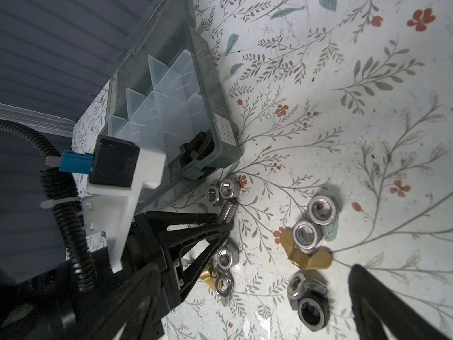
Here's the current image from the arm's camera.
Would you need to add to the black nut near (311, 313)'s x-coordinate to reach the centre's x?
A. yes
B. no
B

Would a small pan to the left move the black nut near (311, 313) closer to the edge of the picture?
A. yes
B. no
A

